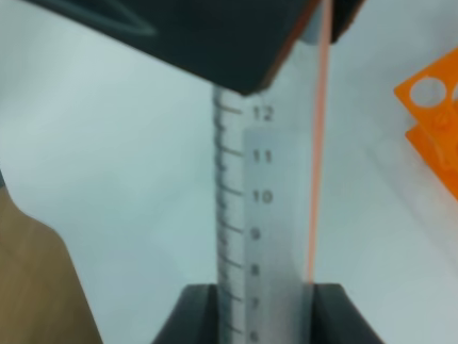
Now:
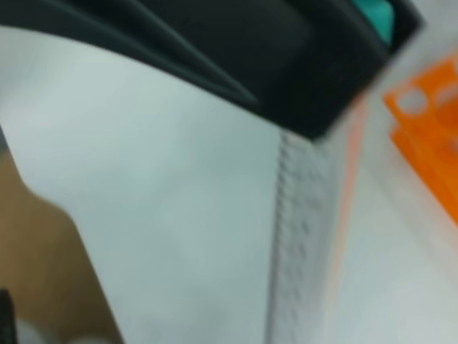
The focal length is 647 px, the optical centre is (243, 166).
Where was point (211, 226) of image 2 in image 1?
[210, 243]
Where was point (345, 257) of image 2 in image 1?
[360, 274]
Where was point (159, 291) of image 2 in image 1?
[154, 318]
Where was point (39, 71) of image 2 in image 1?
[27, 83]
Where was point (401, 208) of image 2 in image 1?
[421, 216]
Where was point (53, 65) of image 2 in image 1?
[41, 76]
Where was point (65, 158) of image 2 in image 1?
[53, 174]
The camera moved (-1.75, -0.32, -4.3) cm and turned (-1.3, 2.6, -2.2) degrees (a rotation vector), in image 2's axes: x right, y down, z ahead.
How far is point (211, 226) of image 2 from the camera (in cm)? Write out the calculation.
Match in image 1: (210, 243)
Lens distortion: small
With the camera's turn undone = (210, 243) rotated by (1.3, -2.6, 2.2) degrees = (178, 227)
Shift in x = 178 − 211 = -33 px
Pixels from centre = 178 − 243 = -65 px
Depth = (focal length × move right − pixels from centre × move ahead) / shift = (647 × (-1.75) − (-65) × (-4.3)) / (-33) = (-1132.25 − 279.5) / (-33) = -1411.75 / (-33) = 42.8 cm
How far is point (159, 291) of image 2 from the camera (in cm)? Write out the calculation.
Match in image 1: (154, 318)
Lens distortion: small
With the camera's turn undone = (154, 318) rotated by (1.3, -2.6, 2.2) degrees = (119, 300)
Shift in x = 119 − 159 = -40 px
Pixels from centre = 119 − 243 = -124 px
Depth = (focal length × move right − pixels from centre × move ahead) / shift = (647 × (-1.75) − (-124) × (-4.3)) / (-40) = (-1132.25 − 533.2) / (-40) = -1665.45 / (-40) = 41.6 cm
